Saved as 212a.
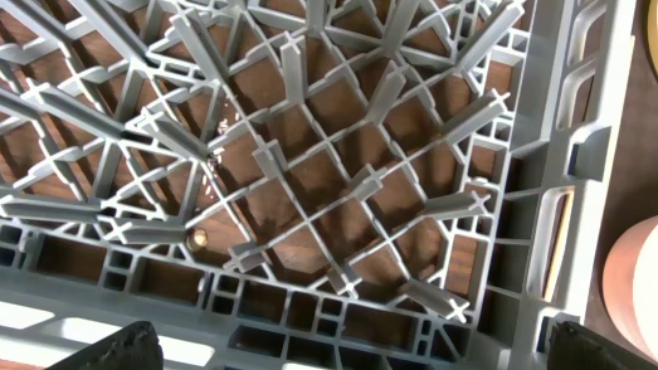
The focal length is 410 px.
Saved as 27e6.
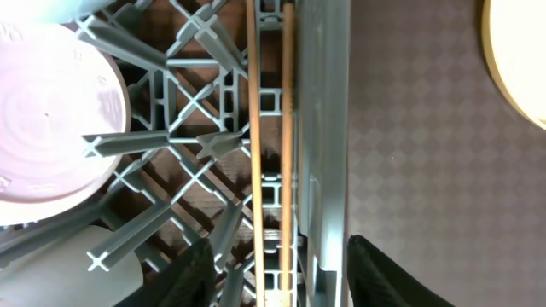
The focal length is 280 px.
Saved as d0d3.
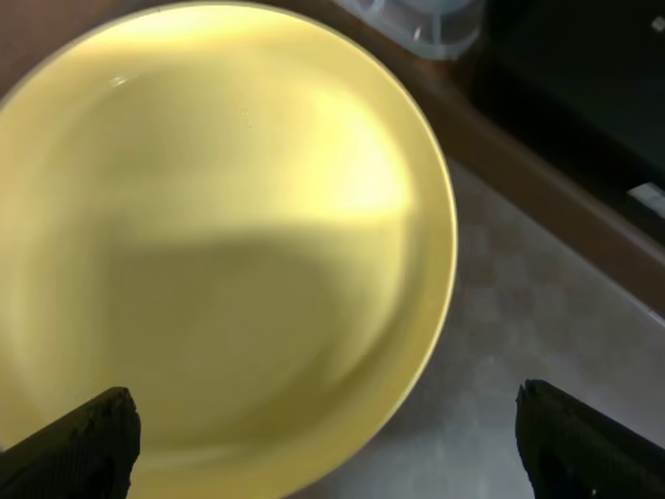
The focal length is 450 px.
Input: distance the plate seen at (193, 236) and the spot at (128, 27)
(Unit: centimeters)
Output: 8.5 cm
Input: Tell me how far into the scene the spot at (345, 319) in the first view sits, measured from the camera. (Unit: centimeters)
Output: 26.9 cm
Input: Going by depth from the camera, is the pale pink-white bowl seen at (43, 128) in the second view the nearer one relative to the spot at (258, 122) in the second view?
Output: yes
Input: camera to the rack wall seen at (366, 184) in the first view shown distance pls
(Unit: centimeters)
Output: 24.9 cm
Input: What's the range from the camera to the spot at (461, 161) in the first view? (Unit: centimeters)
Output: 27.9 cm
